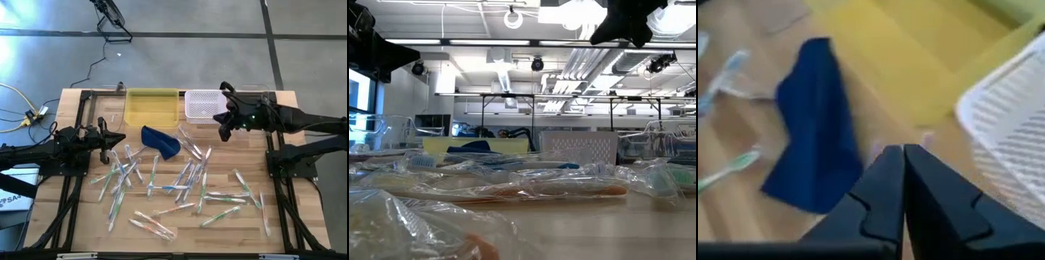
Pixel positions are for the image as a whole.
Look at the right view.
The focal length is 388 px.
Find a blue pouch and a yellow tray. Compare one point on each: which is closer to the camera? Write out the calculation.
Blue pouch: at (814, 142), depth ≈ 39.7 cm
Yellow tray: at (923, 21), depth ≈ 50.3 cm
Depths: 39.7 < 50.3
Answer: blue pouch
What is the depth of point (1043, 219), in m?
0.29
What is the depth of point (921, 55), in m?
0.47
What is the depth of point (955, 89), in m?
0.38
